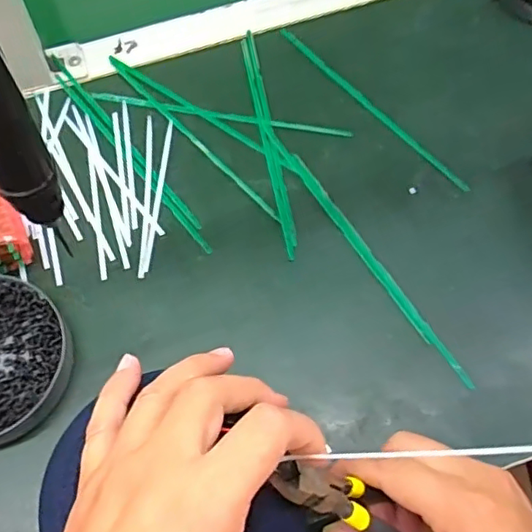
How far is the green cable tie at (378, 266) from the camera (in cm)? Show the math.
Endpoints: (289, 155), (469, 388)
Actual size: about 20.8 cm
Size in the image = sqrt((469 - 289)^2 + (388 - 155)^2) = 294 px
Focal length: about 580 px
Distance = focal length * actual size / size in the image = 580 * 20.8 / 294 = 41.0 cm
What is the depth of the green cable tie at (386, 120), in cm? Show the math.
Endpoints: (280, 30), (468, 191)
Actual size: about 20.0 cm
Size in the image = sqrt((468 - 280)^2 + (191 - 30)^2) = 248 px
Distance = focal length * actual size / size in the image = 580 * 20.0 / 248 = 46.8 cm
